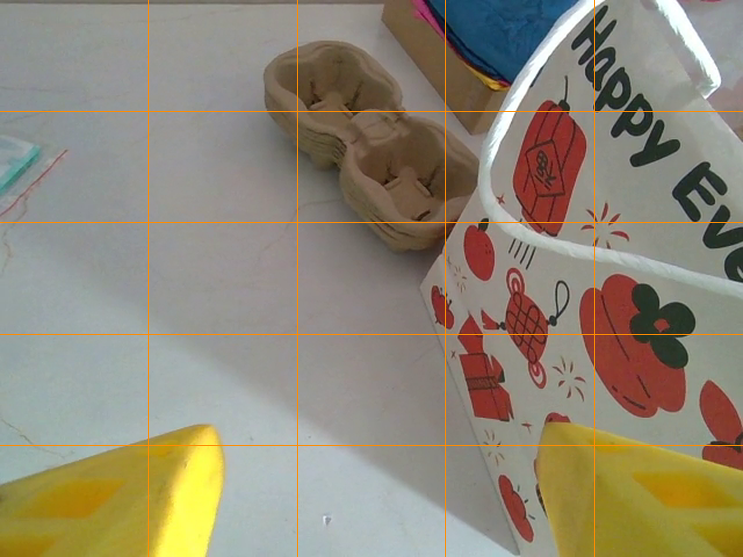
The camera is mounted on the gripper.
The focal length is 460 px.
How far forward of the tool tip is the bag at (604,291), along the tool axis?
97 millimeters

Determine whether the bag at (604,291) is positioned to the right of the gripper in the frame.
Yes

